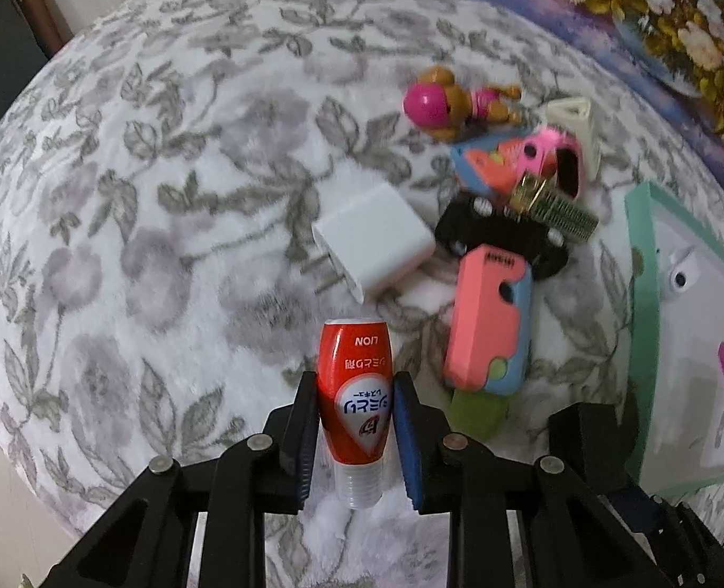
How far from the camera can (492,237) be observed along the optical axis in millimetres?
149

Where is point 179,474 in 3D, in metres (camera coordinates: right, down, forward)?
(-0.045, 0.045, 0.062)

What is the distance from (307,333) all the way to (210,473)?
9.0cm

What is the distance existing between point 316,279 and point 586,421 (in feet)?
0.51

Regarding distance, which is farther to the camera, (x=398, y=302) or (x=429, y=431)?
(x=398, y=302)

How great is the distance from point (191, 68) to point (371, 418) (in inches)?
11.20

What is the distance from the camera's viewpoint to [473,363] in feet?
0.45

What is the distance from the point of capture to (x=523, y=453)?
14.5 centimetres

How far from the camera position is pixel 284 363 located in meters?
0.15

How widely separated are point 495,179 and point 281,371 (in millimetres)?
150

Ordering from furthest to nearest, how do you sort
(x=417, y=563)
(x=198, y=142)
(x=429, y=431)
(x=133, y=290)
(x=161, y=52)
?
(x=161, y=52) → (x=198, y=142) → (x=133, y=290) → (x=417, y=563) → (x=429, y=431)

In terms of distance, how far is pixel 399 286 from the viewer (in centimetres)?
16.2

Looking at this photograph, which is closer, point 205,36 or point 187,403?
point 187,403

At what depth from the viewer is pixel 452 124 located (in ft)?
0.56

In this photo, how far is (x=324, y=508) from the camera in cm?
13.1

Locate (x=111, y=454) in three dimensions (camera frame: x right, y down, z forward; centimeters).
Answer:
(-14.0, 9.0, 12.6)

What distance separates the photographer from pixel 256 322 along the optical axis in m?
0.15

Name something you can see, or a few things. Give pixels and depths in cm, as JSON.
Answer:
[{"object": "red tube", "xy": [354, 358], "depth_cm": 10.5}]
